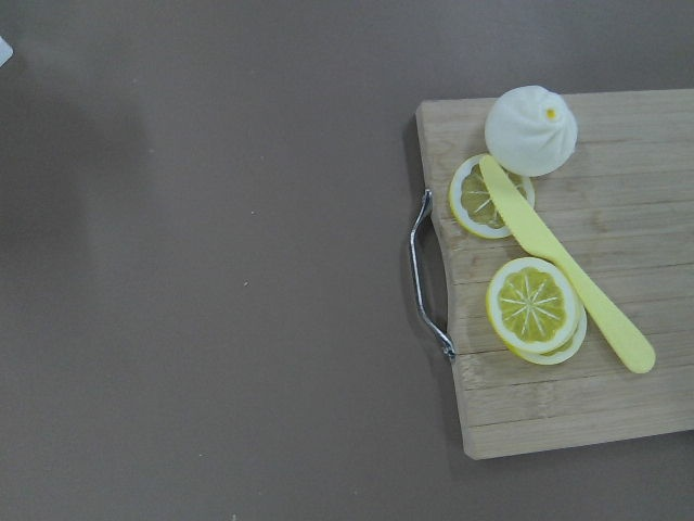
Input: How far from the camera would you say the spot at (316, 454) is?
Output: 31.4 cm
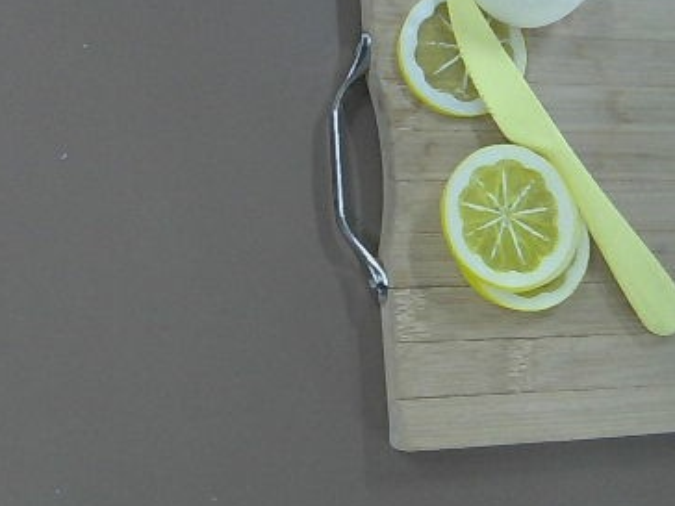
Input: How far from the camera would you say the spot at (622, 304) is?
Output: 37.7 cm
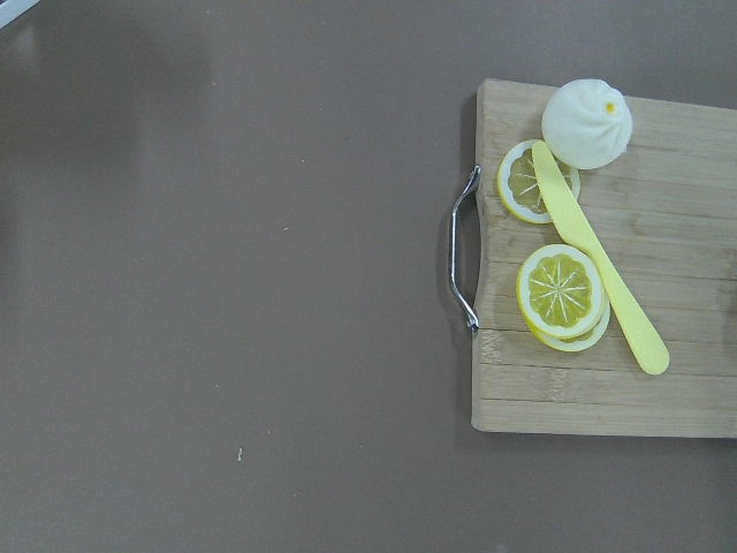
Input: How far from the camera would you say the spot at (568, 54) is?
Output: 40.1 cm
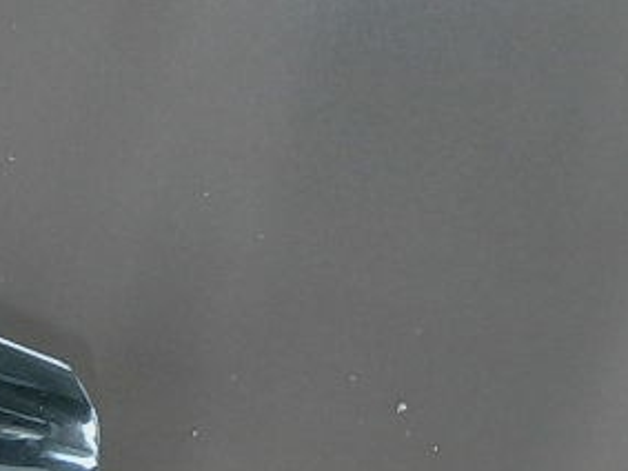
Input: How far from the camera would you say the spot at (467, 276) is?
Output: 36.3 cm
